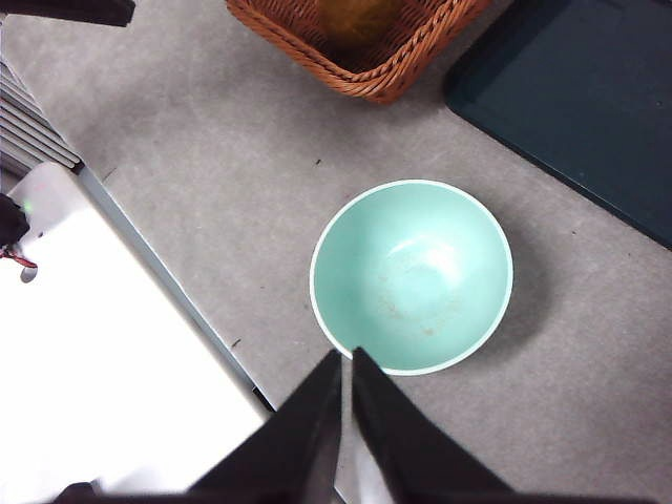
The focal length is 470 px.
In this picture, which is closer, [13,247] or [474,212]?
[474,212]

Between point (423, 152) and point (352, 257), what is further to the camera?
point (423, 152)

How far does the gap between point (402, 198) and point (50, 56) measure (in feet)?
1.551

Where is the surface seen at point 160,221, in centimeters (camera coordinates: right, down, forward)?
(-16.0, -2.6, 41.3)

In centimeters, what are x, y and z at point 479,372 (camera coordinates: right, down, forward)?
(8.6, 7.7, 30.1)

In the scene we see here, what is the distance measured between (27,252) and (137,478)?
0.792 ft

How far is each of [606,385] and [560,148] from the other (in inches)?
6.22

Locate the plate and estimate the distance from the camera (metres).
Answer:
(588, 95), 0.335 metres

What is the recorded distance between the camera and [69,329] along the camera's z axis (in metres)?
0.400

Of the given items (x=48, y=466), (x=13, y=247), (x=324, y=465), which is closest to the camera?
(x=324, y=465)

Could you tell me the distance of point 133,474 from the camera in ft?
1.117

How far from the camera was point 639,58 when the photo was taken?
33.3 centimetres

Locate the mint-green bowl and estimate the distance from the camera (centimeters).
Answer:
[412,275], 33.0 centimeters

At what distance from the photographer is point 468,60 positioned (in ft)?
1.224

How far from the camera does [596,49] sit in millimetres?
345

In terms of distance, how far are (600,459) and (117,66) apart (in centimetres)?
54.2

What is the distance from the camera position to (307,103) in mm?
410

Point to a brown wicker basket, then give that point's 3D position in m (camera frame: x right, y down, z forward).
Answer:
(357,47), at (0.011, -0.167, 0.391)

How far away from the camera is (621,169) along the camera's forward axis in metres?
0.312

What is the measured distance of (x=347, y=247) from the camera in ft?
1.064
